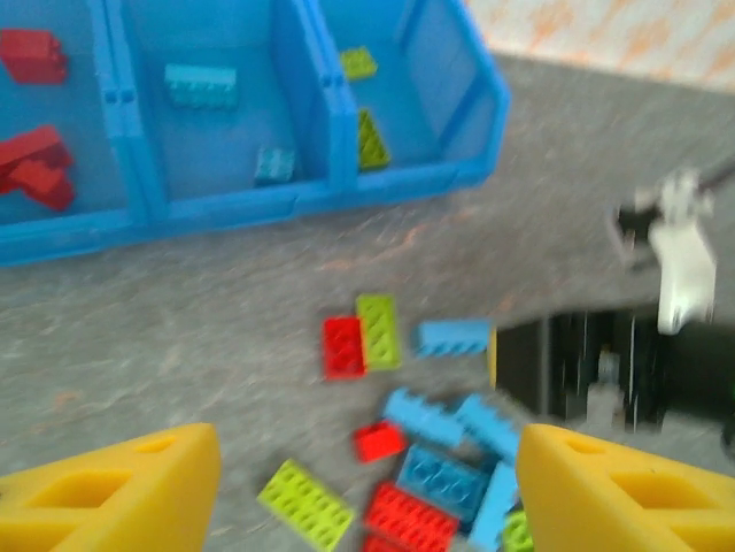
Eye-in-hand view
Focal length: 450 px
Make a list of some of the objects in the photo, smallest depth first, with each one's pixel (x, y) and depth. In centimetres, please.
lime green toy brick: [320, 518], 32.0 cm
red toy brick: [400, 518], 33.1 cm
red toy brick: [381, 439], 33.6 cm
blue toy brick: [500, 497], 33.9 cm
blue toy brick: [453, 487], 34.4 cm
blue toy brick: [422, 419], 34.9 cm
red toy brick: [48, 186], 35.1 cm
blue toy brick: [481, 422], 35.8 cm
red toy brick: [44, 144], 36.1 cm
red toy brick: [343, 359], 36.7 cm
blue toy brick: [446, 337], 37.8 cm
lime green toy brick: [381, 344], 38.3 cm
red toy brick: [30, 56], 38.9 cm
blue toy brick: [273, 165], 41.4 cm
blue plastic bin: [84, 109], 41.5 cm
blue toy brick: [188, 86], 41.7 cm
lime green toy brick: [373, 154], 43.7 cm
lime green toy brick: [357, 63], 49.5 cm

